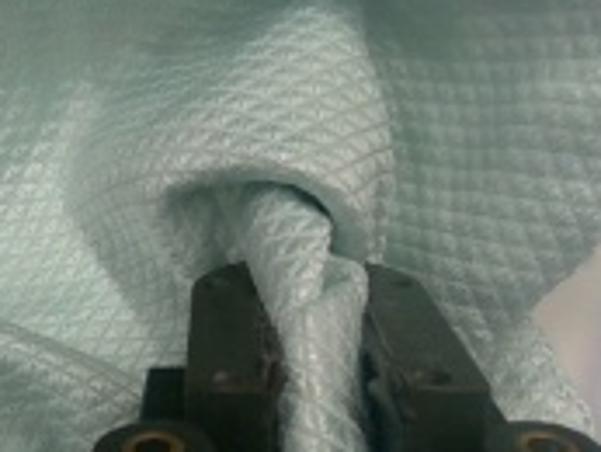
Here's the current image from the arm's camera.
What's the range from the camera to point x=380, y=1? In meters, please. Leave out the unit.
0.107
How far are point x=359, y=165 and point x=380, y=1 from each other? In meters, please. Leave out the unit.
0.024
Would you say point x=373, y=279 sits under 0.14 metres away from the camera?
Yes
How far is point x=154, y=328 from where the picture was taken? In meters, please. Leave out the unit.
0.107
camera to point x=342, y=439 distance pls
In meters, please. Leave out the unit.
0.081
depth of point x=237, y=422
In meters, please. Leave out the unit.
0.073
